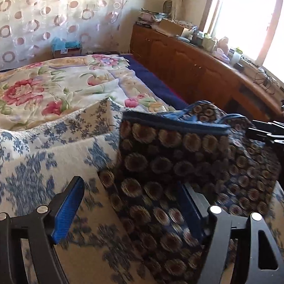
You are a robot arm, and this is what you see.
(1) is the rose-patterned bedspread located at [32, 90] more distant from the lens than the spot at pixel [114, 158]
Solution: yes
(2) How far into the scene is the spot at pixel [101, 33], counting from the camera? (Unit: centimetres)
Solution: Estimated at 145.6 centimetres.
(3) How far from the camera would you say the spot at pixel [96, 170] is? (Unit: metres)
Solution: 0.163 metres, roughly.
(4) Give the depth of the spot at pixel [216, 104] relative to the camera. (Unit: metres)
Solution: Roughly 1.174 metres from the viewpoint.
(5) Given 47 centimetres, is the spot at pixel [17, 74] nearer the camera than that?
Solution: no
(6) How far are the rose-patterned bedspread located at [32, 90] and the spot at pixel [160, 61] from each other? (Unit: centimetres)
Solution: That's roughly 132.5 centimetres.
